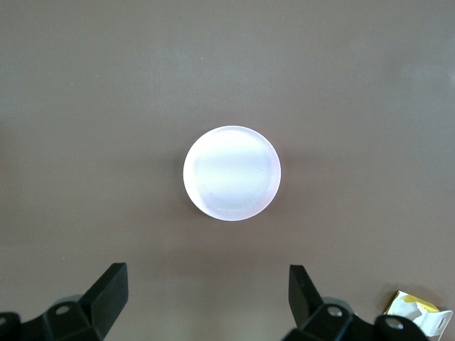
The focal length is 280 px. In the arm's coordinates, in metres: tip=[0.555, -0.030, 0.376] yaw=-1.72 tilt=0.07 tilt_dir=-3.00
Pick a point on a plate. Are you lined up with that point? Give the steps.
Plate: pixel (231, 167)
Where the gripper would land: (217, 167)
Error right in the picture ≈ 0.026 m
Error up in the picture ≈ 0.000 m
Picture right, in the arm's axes = (cos(yaw), sin(yaw)) = (cos(-1.72), sin(-1.72)) = (-0.149, -0.989)
Picture up, in the arm's axes = (-sin(yaw), cos(yaw)) = (0.989, -0.149)
Move = error right × picture right + error up × picture up = 0.026 × (-0.149, -0.989) + 0.000 × (0.989, -0.149) = (-0.004, -0.026) m
Goal = tip + move = (0.555, -0.030) + (-0.004, -0.026) = (0.551, -0.056) m
Distance to move = √((-0.004)² + (-0.026)²) = 0.026 m
Lined up (within 0.02 m)? 0.026 ≥ 0.02, so no
